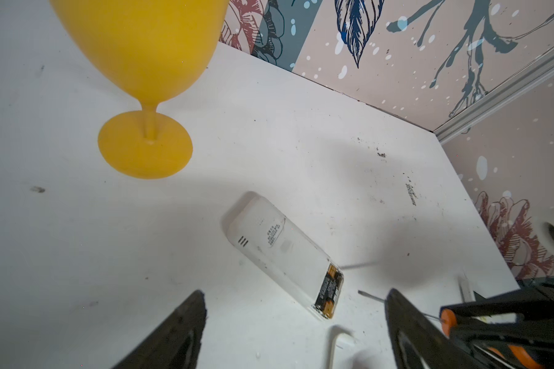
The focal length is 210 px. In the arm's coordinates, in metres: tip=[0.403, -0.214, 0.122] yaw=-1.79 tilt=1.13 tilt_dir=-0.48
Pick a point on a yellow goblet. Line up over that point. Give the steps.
Yellow goblet: at (148, 42)
Going straight down, the gripper lands at: (228, 315)
Gap right in the image ~ -0.088 m
Gap up in the image ~ 0.094 m
Image right, in the arm's axes = (cos(yaw), sin(yaw)) = (cos(-1.79), sin(-1.79)) = (-0.217, -0.976)
Image up, in the arm's axes = (-sin(yaw), cos(yaw)) = (0.976, -0.217)
Move = gap right * image right + gap up * image up = -0.088 * (-0.217, -0.976) + 0.094 * (0.976, -0.217) = (0.111, 0.065) m
Goal = tip + move = (0.403, -0.214) + (0.111, 0.065) = (0.514, -0.149) m
Length of the move = sqrt(0.111**2 + 0.065**2) = 0.129 m
Lined up already (within 0.02 m)? 0.129 >= 0.02, so no
